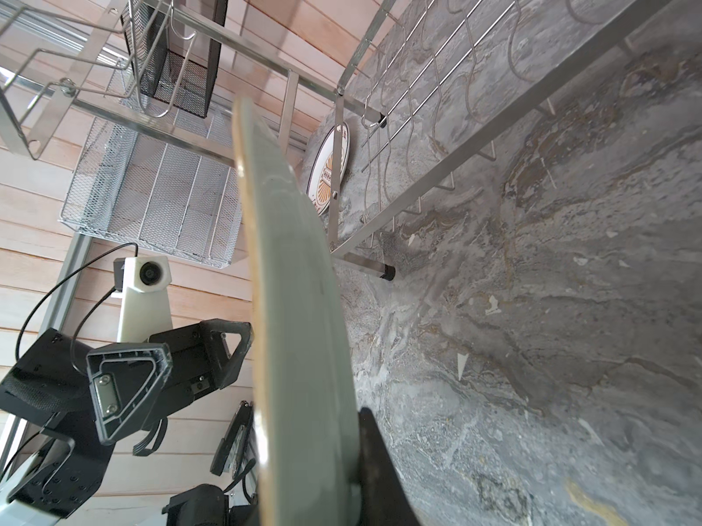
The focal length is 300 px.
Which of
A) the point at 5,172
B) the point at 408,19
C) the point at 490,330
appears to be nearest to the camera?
the point at 490,330

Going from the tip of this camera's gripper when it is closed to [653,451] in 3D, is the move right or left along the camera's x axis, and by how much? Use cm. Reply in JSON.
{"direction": "right", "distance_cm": 14.3}

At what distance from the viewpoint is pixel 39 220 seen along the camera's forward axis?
56.8 cm

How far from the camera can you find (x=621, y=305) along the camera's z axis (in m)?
0.164

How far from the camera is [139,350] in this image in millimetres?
201

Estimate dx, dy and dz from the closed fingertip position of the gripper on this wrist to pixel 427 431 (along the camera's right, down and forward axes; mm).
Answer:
(70, 81, 155)

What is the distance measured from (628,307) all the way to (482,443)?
0.118 meters

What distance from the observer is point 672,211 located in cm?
15.7

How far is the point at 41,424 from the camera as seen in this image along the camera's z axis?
259 mm

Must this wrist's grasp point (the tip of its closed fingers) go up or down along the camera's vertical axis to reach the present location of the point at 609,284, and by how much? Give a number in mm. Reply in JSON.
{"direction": "up", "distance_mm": 38}

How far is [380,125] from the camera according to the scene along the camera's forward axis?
0.446 meters

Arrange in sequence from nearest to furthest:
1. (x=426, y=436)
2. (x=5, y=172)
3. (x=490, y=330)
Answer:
1. (x=490, y=330)
2. (x=426, y=436)
3. (x=5, y=172)

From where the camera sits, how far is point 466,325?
241 mm

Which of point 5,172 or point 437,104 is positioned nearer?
point 437,104

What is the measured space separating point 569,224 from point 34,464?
50.6 cm

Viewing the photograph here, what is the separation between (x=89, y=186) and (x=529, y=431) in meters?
0.756

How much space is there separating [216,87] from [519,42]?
0.687 m

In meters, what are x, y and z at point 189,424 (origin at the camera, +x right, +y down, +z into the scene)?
(-0.380, 0.354, 0.667)

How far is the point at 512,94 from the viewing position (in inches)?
10.05

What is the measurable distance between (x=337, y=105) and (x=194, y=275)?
1.778 ft

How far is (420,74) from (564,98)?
0.685ft

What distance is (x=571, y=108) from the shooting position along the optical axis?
210mm

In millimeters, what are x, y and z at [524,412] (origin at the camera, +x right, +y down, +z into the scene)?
(106, 87, 192)

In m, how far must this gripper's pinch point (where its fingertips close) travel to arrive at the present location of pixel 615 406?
0.154

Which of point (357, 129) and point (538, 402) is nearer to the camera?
point (538, 402)

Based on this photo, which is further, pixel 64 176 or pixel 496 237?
pixel 64 176

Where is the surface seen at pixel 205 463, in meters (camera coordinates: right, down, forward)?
(-0.346, 0.442, 0.675)
